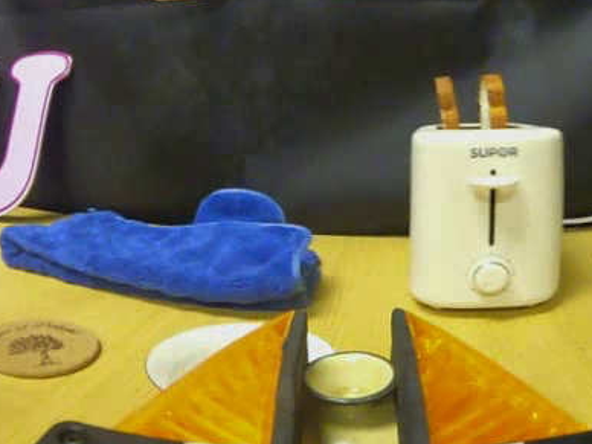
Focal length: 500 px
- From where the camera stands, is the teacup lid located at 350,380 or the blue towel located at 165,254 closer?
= teacup lid
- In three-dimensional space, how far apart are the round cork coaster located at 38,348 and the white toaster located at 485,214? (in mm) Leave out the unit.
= 358
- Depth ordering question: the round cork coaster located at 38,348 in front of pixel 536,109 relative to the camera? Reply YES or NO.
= YES
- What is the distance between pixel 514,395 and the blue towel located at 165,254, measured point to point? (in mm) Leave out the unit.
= 417
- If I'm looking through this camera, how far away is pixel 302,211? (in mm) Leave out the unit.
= 687
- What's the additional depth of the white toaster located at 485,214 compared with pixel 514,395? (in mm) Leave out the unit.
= 263
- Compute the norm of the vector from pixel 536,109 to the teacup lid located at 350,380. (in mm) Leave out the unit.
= 542
